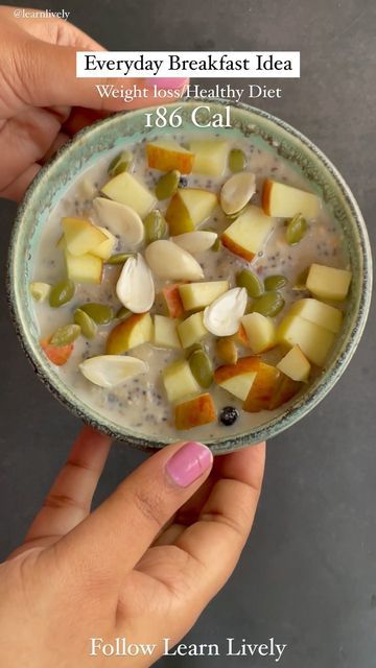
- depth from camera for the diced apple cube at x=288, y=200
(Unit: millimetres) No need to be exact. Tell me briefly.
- Around 395 millimeters.
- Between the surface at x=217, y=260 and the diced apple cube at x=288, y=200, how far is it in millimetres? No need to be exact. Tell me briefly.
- About 31 millimeters.
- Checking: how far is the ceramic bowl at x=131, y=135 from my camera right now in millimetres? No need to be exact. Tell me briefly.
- Somewhere near 404 millimeters.
